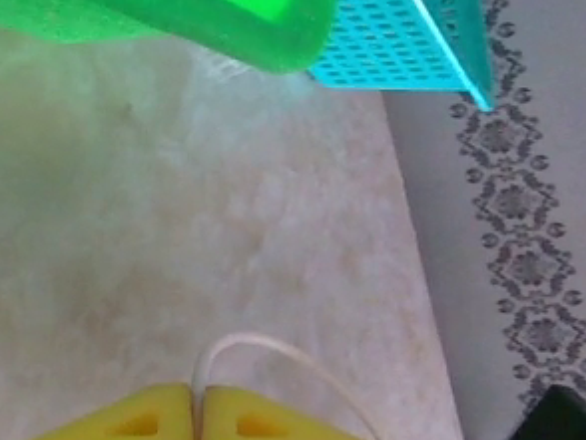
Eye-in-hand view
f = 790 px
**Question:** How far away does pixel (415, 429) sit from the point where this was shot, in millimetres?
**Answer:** 584

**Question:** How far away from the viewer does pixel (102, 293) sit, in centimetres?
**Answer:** 28.8

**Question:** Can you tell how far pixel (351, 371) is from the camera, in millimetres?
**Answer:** 494

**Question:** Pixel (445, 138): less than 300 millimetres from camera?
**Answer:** no

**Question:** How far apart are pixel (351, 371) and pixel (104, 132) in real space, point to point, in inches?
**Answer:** 9.9

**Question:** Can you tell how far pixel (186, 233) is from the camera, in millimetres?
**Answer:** 349

